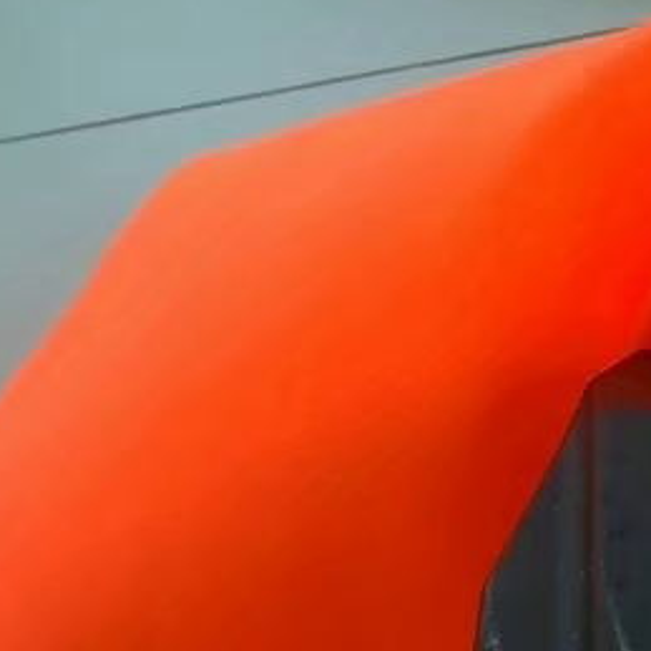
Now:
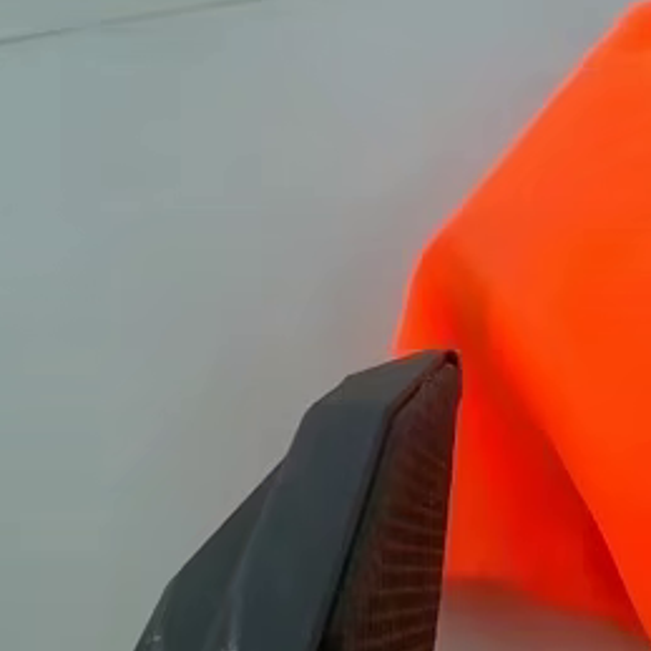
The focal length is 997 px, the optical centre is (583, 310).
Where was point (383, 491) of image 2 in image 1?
on the gripper
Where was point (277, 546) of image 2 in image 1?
on the gripper
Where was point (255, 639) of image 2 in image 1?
on the gripper
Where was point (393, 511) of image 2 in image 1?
on the gripper
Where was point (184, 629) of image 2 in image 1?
on the gripper
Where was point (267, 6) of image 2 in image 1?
out of view
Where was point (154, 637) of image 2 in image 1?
on the gripper
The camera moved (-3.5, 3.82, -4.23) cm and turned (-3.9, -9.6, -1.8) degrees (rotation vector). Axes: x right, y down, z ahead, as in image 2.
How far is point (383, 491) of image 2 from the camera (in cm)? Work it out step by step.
Same point in image 1: it moves with the camera, so can't triangulate
Depth ~ 7.3 cm
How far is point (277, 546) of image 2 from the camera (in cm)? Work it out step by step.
Same point in image 1: it moves with the camera, so can't triangulate
Depth ~ 6.7 cm
